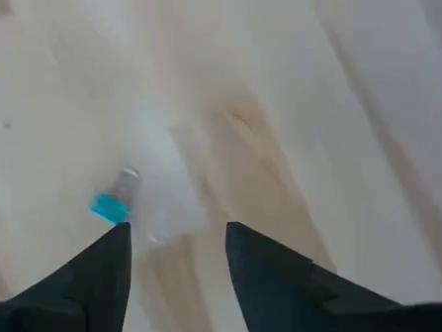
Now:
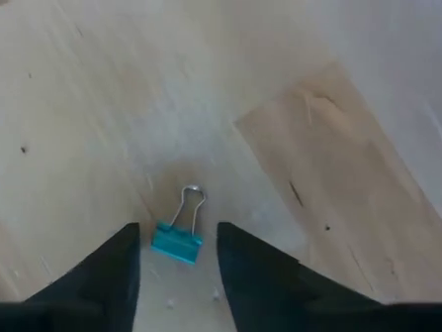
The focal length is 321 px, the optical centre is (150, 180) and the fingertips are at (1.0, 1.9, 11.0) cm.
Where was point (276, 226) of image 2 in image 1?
[186, 207]
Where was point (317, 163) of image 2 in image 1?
[227, 167]
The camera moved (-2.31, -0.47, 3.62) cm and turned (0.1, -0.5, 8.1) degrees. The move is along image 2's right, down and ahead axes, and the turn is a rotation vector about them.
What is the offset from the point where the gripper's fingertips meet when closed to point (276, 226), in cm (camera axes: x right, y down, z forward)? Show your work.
Same point in image 1: (186, 207)
Lens distortion: small
Without the rotation = (186, 207) rotated by (-0.1, 0.5, -8.1) degrees = (192, 202)
Shift in x = 192 - 276 = -84 px
Pixels from centre = 192 - 150 = 42 px
Depth = (focal length * move right - pixels from centre * move ahead) / shift = (321 * (-2.31) - 42 * 3.62) / (-84) = (-741.51 - 152.04) / (-84) = -893.55 / (-84) = 10.6 cm
Right of the camera = (x - centre x) * depth / focal length = (276 - 150) * 10.6 / 321 = 4.2 cm
Down from the camera = (y - centre y) * depth / focal length = (226 - 180) * 10.6 / 321 = 1.5 cm
From the fingertips = (right, down, depth) - fingertips = (4.2, 1.5, 10.6) - (1.0, 1.9, 11.0) = (3.2, -0.4, -0.4) cm
Between the fingers? maybe
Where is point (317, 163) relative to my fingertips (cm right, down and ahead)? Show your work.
Same point in image 1: (227, 167)
Lens distortion: small
Without the rotation = (227, 167) rotated by (-0.1, 0.5, -8.1) degrees = (227, 157)
Shift in x = 227 - 317 = -90 px
Pixels from centre = 227 - 150 = 77 px
Depth = (focal length * move right - pixels from centre * move ahead) / shift = (321 * (-2.31) - 77 * 3.62) / (-90) = (-741.51 - 278.74) / (-90) = -1020.25 / (-90) = 11.3 cm
Right of the camera = (x - centre x) * depth / focal length = (317 - 150) * 11.3 / 321 = 5.9 cm
Down from the camera = (y - centre y) * depth / focal length = (163 - 180) * 11.3 / 321 = -0.6 cm
From the fingertips = (right, down, depth) - fingertips = (5.9, -0.6, 11.3) - (1.0, 1.9, 11.0) = (4.9, -2.5, 0.3) cm
Between the fingers? no
